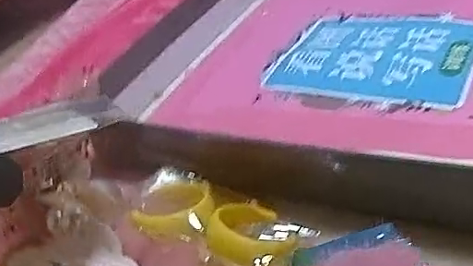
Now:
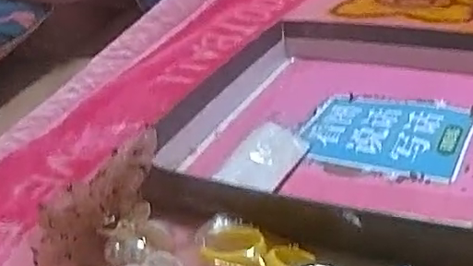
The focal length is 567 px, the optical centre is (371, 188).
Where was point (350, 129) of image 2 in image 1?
[337, 53]
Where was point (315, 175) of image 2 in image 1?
[292, 111]
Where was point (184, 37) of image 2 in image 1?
out of view
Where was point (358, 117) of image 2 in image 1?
[347, 39]
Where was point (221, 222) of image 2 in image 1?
[165, 177]
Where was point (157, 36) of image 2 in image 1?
out of view
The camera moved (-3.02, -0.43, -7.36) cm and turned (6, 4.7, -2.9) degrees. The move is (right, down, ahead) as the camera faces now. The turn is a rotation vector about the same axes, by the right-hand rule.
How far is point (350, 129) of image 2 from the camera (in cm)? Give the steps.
Match in image 1: (337, 53)
Lens distortion: small
Without the rotation = (337, 53) rotated by (-6, -4.7, 2.9) degrees = (296, 111)
Shift in x = 296 − 350 = -54 px
Pixels from centre = 296 − 371 = -75 px
Depth = (focal length × move right − pixels from centre × move ahead) / shift = (567 × (-3.02) − (-75) × (-7.36)) / (-54) = (-1712.34 − 552) / (-54) = -2264.34 / (-54) = 41.9 cm
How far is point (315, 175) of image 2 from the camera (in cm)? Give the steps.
Match in image 1: (292, 111)
Lens distortion: small
Without the rotation = (292, 111) rotated by (-6, -4.7, 2.9) degrees = (247, 165)
Shift in x = 247 − 315 = -68 px
Pixels from centre = 247 − 371 = -124 px
Depth = (focal length × move right − pixels from centre × move ahead) / shift = (567 × (-3.02) − (-124) × (-7.36)) / (-68) = (-1712.34 − 912.64) / (-68) = -2624.98 / (-68) = 38.6 cm
